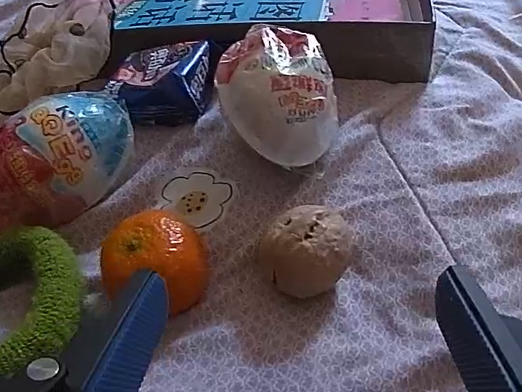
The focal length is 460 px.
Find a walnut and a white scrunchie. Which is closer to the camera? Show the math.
Walnut: pixel (308, 250), depth ≈ 15.2 cm
White scrunchie: pixel (56, 50), depth ≈ 21.1 cm
Depths: 15.2 < 21.1
Closer: walnut
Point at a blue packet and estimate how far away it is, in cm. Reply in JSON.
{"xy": [164, 80], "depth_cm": 21.7}
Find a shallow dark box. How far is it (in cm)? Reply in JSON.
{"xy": [414, 50], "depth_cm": 24.9}
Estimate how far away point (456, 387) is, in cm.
12.6
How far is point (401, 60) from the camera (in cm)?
25.3
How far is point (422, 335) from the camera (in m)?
0.142
